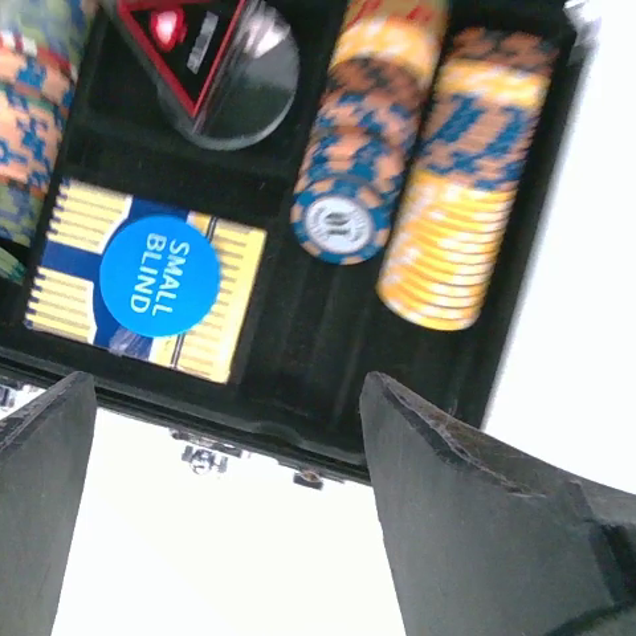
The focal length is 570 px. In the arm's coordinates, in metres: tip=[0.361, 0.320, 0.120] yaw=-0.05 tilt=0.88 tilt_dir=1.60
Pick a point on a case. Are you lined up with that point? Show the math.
Case: pixel (322, 337)
Where the gripper would land if lowered vertically: (250, 354)
Offset right in the picture ≈ 0.031 m
Offset up in the picture ≈ 0.007 m
Picture right, in the arm's axes = (cos(yaw), sin(yaw)) = (cos(-0.05), sin(-0.05)) = (0.999, -0.050)
Picture up, in the arm's axes = (-sin(yaw), cos(yaw)) = (0.050, 0.999)
Move = offset right · picture right + offset up · picture up = 0.031 · (0.999, -0.050) + 0.007 · (0.050, 0.999) = (0.031, 0.005) m
Goal = tip + move = (0.361, 0.320) + (0.031, 0.005) = (0.392, 0.325) m
Distance to move = √(0.031² + 0.005²) = 0.031 m
Lined up (within 0.02 m)? 0.031 ≥ 0.02, so no
